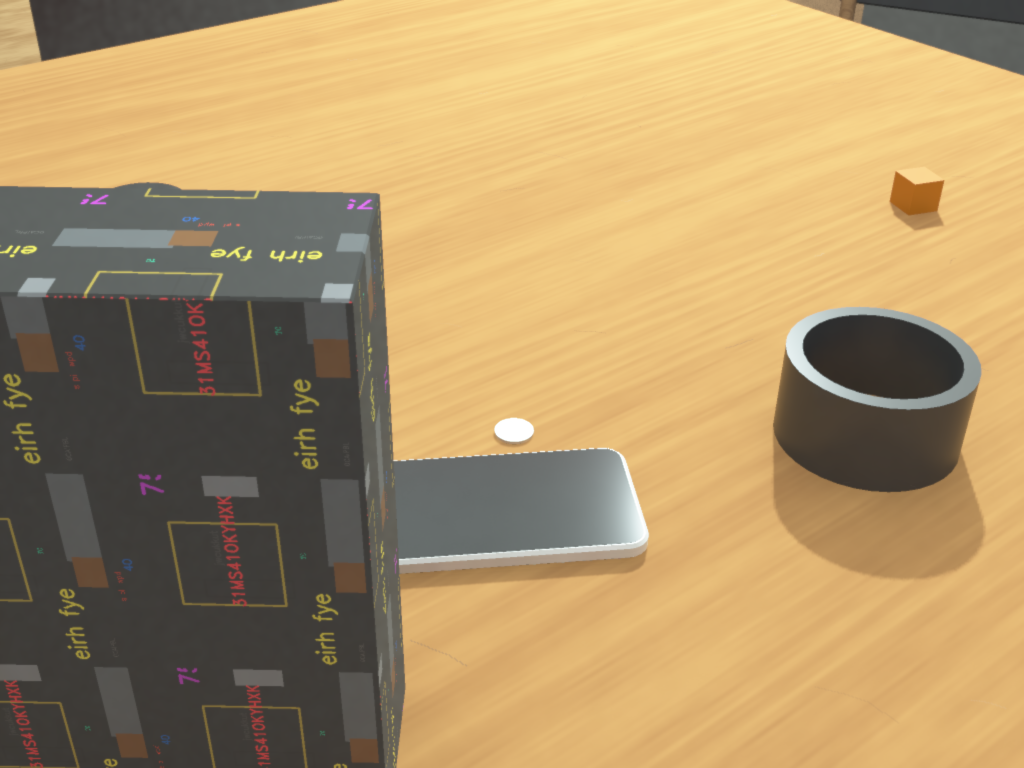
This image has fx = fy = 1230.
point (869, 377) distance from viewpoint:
644 millimetres
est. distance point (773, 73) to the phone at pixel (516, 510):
639 millimetres
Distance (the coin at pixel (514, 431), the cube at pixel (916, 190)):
371 millimetres
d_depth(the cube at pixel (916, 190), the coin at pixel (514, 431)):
205 millimetres
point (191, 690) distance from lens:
386 millimetres
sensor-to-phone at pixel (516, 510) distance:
554 millimetres
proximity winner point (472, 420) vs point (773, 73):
point (472, 420)
